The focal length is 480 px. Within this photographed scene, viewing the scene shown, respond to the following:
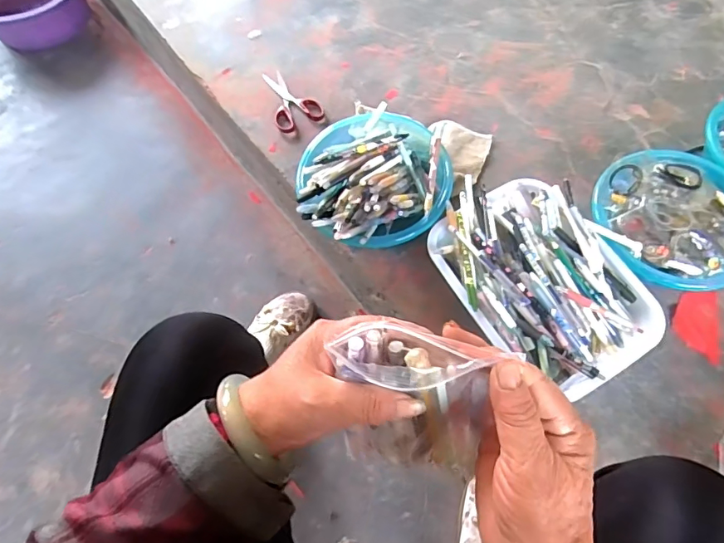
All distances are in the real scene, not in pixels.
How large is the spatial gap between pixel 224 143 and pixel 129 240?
27.3 centimetres

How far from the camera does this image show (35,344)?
2.875ft

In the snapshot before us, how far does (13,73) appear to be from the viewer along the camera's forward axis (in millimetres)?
1165

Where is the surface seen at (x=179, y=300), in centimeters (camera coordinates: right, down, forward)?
(-33.3, 5.3, 90.5)

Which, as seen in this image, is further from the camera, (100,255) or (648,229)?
(100,255)

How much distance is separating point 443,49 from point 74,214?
0.801 meters

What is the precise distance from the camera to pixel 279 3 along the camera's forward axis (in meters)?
0.985

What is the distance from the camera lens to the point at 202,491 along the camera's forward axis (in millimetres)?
276

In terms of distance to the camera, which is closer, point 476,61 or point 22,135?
point 476,61

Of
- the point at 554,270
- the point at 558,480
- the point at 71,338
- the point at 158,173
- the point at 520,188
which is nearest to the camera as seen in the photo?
the point at 558,480

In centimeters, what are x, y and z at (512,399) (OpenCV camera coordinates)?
(7.9, 6.7, 24.8)

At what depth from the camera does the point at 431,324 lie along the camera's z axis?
0.695m

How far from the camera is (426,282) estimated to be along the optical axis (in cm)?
69.6

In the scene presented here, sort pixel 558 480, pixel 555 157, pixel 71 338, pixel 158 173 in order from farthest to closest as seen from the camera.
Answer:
pixel 158 173 → pixel 71 338 → pixel 555 157 → pixel 558 480

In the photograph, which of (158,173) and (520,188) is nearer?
(520,188)

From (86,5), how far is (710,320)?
145.8 centimetres

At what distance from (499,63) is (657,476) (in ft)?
2.490

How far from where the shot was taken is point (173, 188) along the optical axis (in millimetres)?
1025

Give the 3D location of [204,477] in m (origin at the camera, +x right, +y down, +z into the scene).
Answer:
(-0.088, 0.117, 0.277)

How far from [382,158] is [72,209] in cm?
68.8

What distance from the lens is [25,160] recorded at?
3.443 feet

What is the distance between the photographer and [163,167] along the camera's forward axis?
1.045 m

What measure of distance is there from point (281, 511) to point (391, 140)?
0.534m
